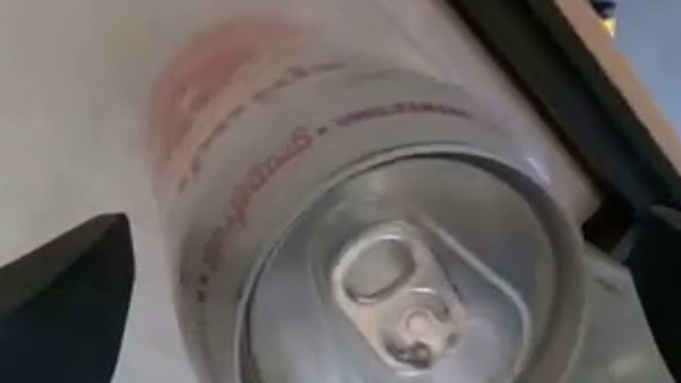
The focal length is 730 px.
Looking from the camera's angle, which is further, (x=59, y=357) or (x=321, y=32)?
(x=321, y=32)

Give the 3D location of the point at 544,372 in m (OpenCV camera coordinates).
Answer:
(0.033, 0.029, 0.120)

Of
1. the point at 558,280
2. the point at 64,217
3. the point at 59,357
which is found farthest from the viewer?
the point at 64,217

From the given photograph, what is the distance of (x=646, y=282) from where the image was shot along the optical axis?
0.106 m

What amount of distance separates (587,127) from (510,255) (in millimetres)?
133

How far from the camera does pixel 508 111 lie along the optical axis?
0.247 meters

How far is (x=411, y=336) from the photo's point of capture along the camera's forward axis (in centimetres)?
11.3

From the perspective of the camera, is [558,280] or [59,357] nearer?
[59,357]

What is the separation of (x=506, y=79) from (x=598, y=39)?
32 millimetres

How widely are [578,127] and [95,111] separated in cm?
15.0

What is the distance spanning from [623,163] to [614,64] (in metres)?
0.035

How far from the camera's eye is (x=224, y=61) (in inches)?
8.02

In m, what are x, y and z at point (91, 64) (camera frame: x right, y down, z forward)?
(-0.072, -0.037, 0.207)

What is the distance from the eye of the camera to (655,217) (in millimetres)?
103

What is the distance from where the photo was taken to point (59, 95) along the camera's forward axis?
208mm

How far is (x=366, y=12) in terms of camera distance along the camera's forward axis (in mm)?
225

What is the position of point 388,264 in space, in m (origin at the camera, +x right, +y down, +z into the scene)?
(0.007, 0.011, 0.111)

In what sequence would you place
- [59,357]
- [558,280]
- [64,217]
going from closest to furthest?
1. [59,357]
2. [558,280]
3. [64,217]

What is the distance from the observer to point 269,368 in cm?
10.9

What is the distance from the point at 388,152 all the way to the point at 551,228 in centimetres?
3.2

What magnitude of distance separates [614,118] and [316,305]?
0.157 metres

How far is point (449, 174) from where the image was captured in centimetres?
11.2

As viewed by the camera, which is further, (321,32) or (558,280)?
(321,32)
